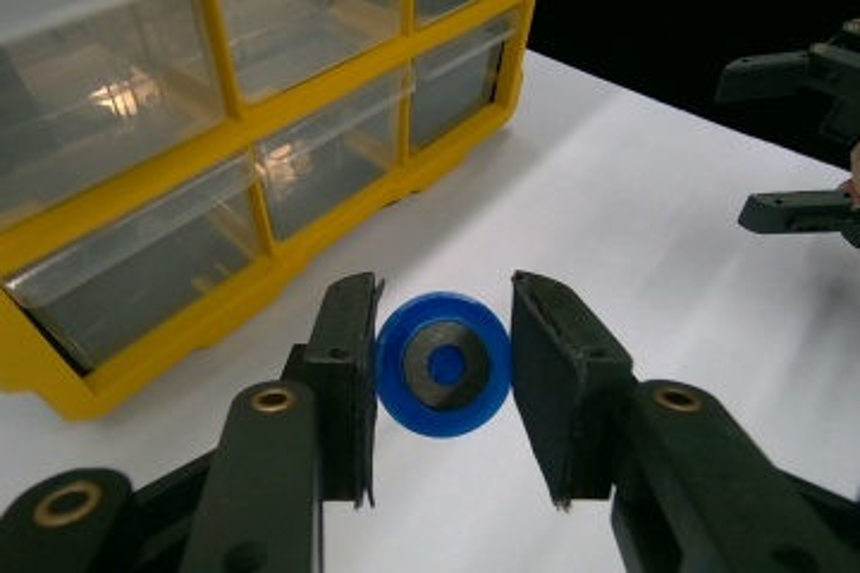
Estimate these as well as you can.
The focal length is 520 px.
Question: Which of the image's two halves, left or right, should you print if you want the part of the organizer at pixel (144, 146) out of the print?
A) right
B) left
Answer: A)

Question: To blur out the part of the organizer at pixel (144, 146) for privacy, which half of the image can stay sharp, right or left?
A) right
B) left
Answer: A)

